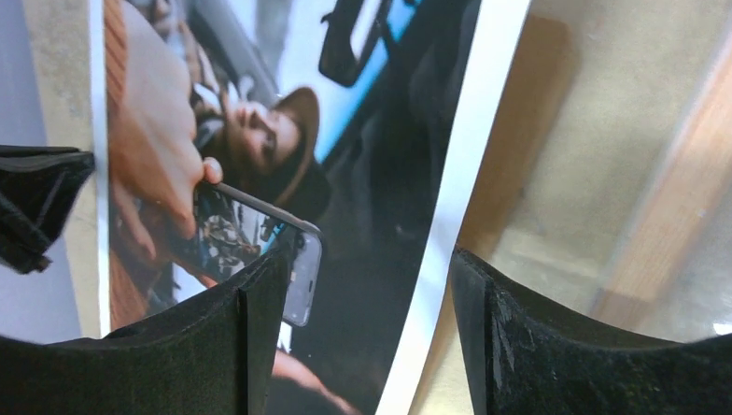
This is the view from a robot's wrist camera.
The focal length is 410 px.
**I'm wondering how far pixel (99, 163) is from pixel (558, 400). (in cm)**
36.9 centimetres

**At what distance from the camera does pixel (482, 287) appear? (in cm)**
10.6 centimetres

**Give the depth of pixel (99, 163) relative to the camera. (in cm)**
32.9 centimetres

